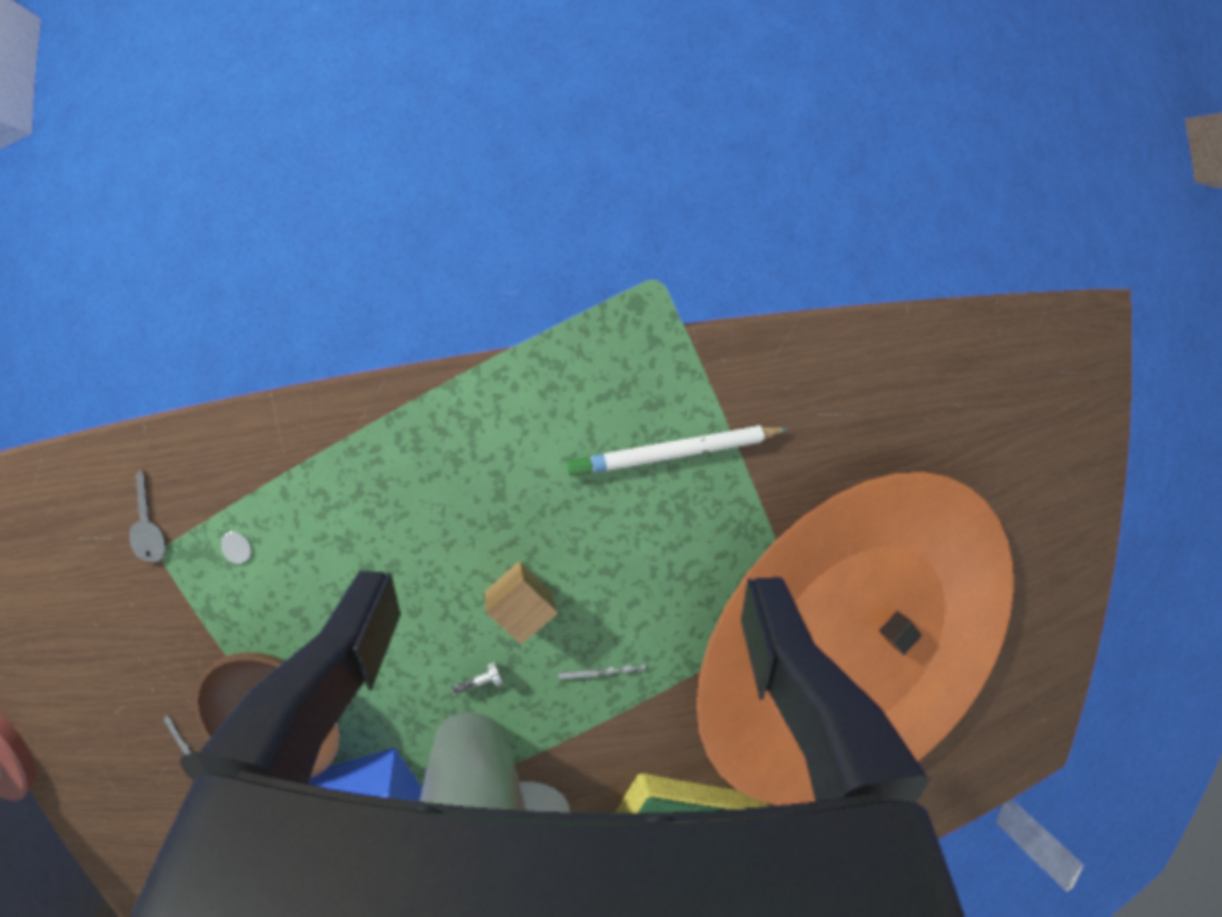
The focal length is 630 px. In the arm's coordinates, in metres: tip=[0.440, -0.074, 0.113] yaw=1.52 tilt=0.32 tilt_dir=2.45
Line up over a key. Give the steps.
Key: at (146, 528)
Spot straight below the gripper: (518, 439)
Offset right in the image ≈ -0.226 m
Offset up in the image ≈ -0.045 m
Image right, in the arm's axes = (cos(yaw), sin(yaw)) = (cos(1.52), sin(1.52)) = (0.051, 0.999)
Image up, in the arm's axes = (-sin(yaw), cos(yaw)) = (-0.999, 0.051)
Move = offset right × image right + offset up × image up = -0.226 × (0.051, 0.999) + (-0.045) × (-0.999, 0.051) = (0.033, -0.228) m
Target = tip + move = (0.440, -0.074) + (0.033, -0.228) = (0.473, -0.302) m
Length of the move = √(0.033² + (-0.228)²) = 0.230 m
Lined up already (within 0.02 m)? 0.230 ≥ 0.02, so no
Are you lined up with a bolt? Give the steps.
Bolt: at (482, 680)
Spot straight below the gripper: (518, 439)
Offset right in the image ≈ -0.028 m
Offset up in the image ≈ -0.142 m
Image right, in the arm's axes = (cos(yaw), sin(yaw)) = (cos(1.52), sin(1.52)) = (0.051, 0.999)
Image up, in the arm's axes = (-sin(yaw), cos(yaw)) = (-0.999, 0.051)
Move = offset right × image right + offset up × image up = -0.028 × (0.051, 0.999) + (-0.142) × (-0.999, 0.051) = (0.140, -0.035) m
Target = tip + move = (0.440, -0.074) + (0.140, -0.035) = (0.580, -0.109) m
Length of the move = √(0.140² + (-0.035)²) = 0.144 m
Lined up (within 0.02 m)? 0.144 ≥ 0.02, so no
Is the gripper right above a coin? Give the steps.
Coin: at (236, 546)
Spot straight below the gripper: (518, 439)
Offset right in the image ≈ -0.166 m
Offset up in the image ≈ -0.056 m
Image right, in the arm's axes = (cos(yaw), sin(yaw)) = (cos(1.52), sin(1.52)) = (0.051, 0.999)
Image up, in the arm's axes = (-sin(yaw), cos(yaw)) = (-0.999, 0.051)
Move = offset right × image right + offset up × image up = -0.166 × (0.051, 0.999) + (-0.056) × (-0.999, 0.051) = (0.047, -0.169) m
Target = tip + move = (0.440, -0.074) + (0.047, -0.169) = (0.487, -0.243) m
Length of the move = √(0.047² + (-0.169)²) = 0.175 m
Lined up (within 0.02 m)? 0.175 ≥ 0.02, so no
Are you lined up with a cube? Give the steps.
Cube: at (520, 602)
Spot straight below the gripper: (518, 439)
Offset right in the image ≈ -0.004 m
Offset up in the image ≈ -0.082 m
Image right, in the arm's axes = (cos(yaw), sin(yaw)) = (cos(1.52), sin(1.52)) = (0.051, 0.999)
Image up, in the arm's axes = (-sin(yaw), cos(yaw)) = (-0.999, 0.051)
Move = offset right × image right + offset up × image up = -0.004 × (0.051, 0.999) + (-0.082) × (-0.999, 0.051) = (0.082, -0.008) m
Target = tip + move = (0.440, -0.074) + (0.082, -0.008) = (0.522, -0.082) m
Length of the move = √(0.082² + (-0.008)²) = 0.082 m
Lined up (within 0.02 m)? 0.082 ≥ 0.02, so no
